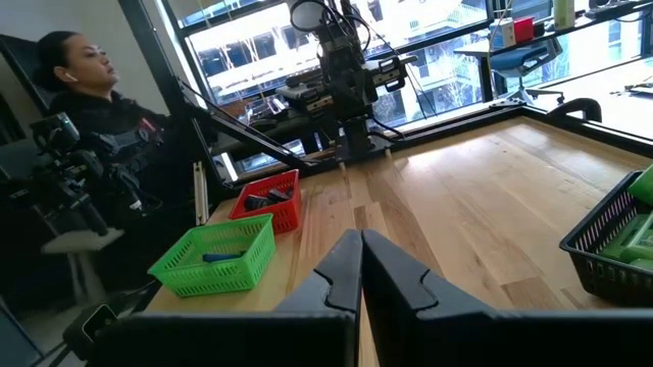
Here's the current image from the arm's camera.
With the camera unmoved, the horizontal direction the green tray at <191, 276> must move in to be centred is right.
the on-screen vertical direction for getting the red tray at <287, 210> to the green tray at <191, 276> is down
